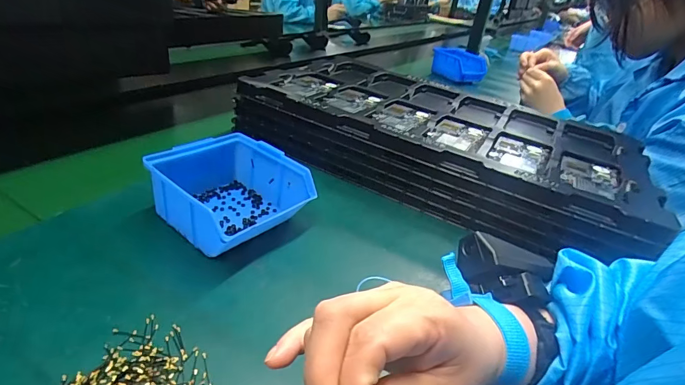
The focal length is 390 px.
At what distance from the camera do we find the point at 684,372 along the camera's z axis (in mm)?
154

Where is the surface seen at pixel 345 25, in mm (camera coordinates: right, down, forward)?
(11, -860, 1978)

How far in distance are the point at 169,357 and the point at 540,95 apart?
2.434 ft

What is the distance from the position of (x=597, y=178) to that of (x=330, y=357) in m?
0.48

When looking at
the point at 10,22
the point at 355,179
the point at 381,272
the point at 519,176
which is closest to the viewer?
the point at 381,272

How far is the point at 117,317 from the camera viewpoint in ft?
0.95

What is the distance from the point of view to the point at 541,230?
0.44m

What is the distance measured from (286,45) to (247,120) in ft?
2.59

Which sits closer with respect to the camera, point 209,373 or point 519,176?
point 209,373

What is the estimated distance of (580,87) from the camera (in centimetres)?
85.2

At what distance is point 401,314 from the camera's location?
0.16 m

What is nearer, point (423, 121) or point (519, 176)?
point (519, 176)

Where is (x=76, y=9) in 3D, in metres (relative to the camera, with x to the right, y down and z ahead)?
(-0.456, -0.313, 0.639)

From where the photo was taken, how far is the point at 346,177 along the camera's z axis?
0.54 metres

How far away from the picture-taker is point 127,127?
2.735ft

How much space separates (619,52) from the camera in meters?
0.67

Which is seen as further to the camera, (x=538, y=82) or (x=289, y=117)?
(x=538, y=82)

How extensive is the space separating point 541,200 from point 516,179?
0.03m

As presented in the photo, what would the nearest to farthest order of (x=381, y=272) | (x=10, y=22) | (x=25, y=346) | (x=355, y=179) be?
(x=25, y=346) < (x=381, y=272) < (x=355, y=179) < (x=10, y=22)

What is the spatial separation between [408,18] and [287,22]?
1058mm

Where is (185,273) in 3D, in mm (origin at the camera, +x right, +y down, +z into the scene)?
(-140, 72, 339)

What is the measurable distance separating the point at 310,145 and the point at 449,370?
408 mm

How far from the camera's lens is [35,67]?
68.2 centimetres
